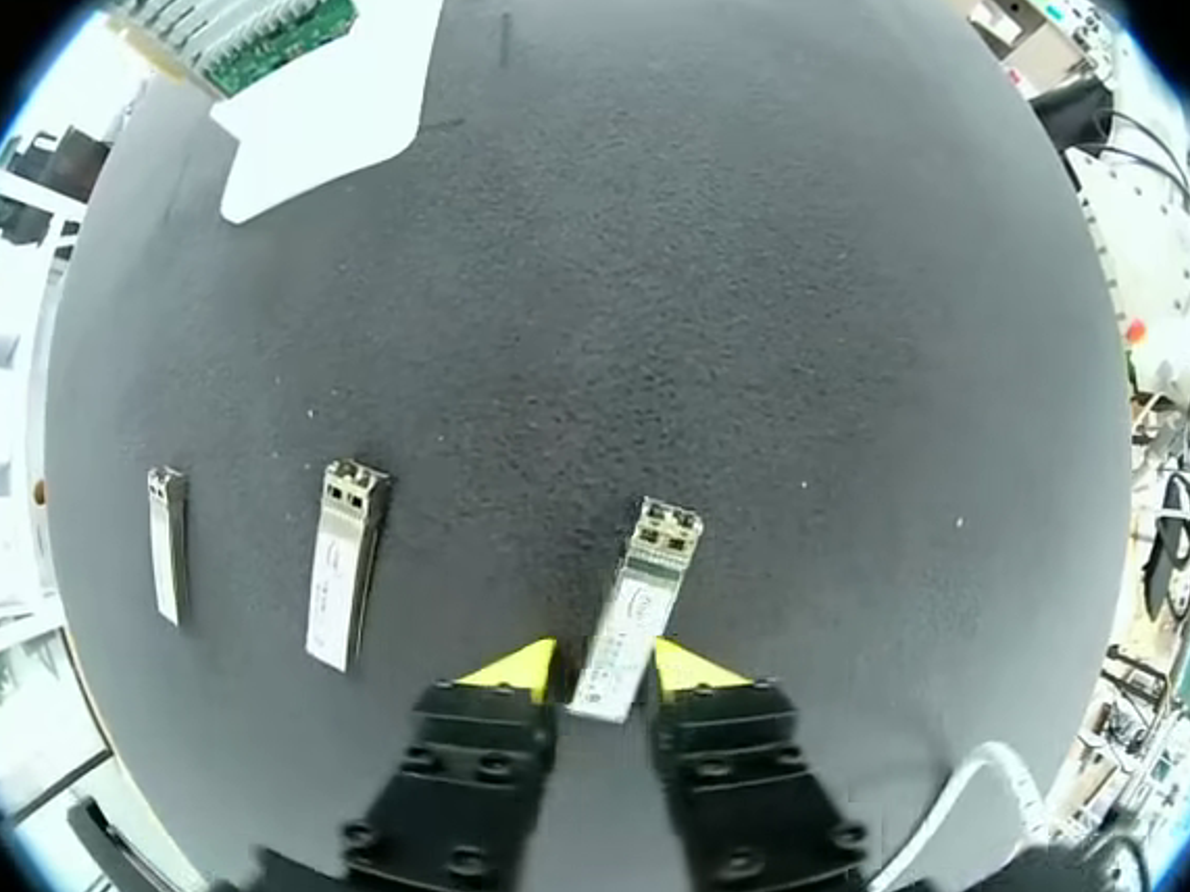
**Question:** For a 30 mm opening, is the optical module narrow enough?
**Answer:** yes

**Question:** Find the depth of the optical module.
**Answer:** 95 mm

